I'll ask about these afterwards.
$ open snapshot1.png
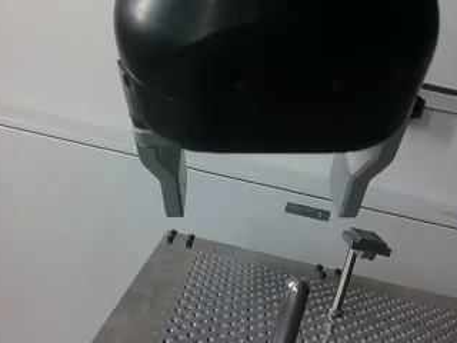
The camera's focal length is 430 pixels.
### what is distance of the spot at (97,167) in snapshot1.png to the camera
about 45.7 inches

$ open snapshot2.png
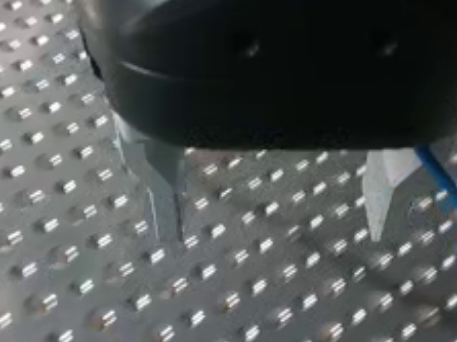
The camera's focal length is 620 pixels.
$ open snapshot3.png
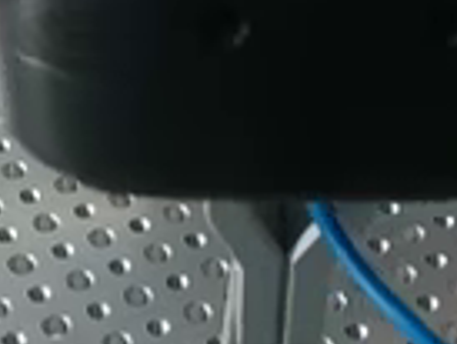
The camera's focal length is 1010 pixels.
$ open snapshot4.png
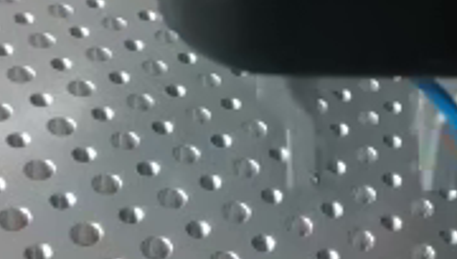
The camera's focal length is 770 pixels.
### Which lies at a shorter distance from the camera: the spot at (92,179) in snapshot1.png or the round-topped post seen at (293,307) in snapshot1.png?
the round-topped post seen at (293,307) in snapshot1.png

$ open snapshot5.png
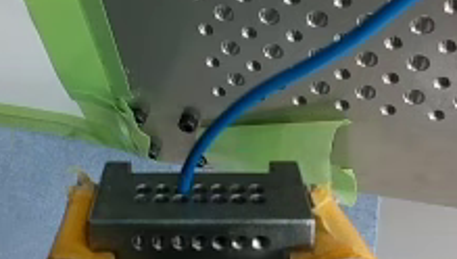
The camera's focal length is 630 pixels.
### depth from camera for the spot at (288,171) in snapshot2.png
about 10.9 inches

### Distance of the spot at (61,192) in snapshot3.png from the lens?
about 13.9 inches

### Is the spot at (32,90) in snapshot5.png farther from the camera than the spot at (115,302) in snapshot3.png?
yes

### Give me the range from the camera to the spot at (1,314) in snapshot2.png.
about 7.8 inches

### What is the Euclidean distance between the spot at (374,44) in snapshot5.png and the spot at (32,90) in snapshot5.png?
about 8.1 inches

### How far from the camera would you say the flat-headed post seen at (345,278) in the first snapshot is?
about 21.2 inches

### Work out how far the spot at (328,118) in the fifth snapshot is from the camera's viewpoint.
about 12.1 inches

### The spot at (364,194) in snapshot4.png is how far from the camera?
about 10.1 inches

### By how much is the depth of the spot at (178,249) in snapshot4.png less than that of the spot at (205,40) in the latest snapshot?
2.6 inches

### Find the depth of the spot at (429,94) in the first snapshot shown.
about 51.4 inches

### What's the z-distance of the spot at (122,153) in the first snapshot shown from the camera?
about 45.3 inches

